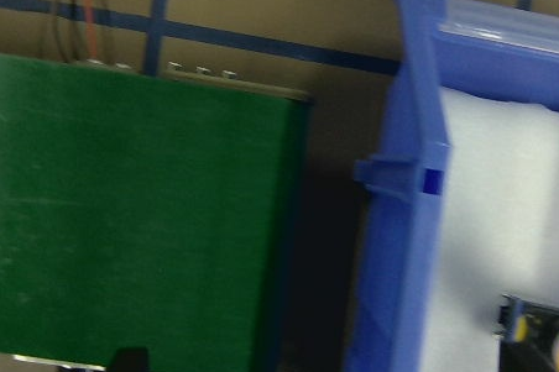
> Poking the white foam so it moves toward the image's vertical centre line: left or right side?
Right.
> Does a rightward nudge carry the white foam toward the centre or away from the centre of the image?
Away from the centre.
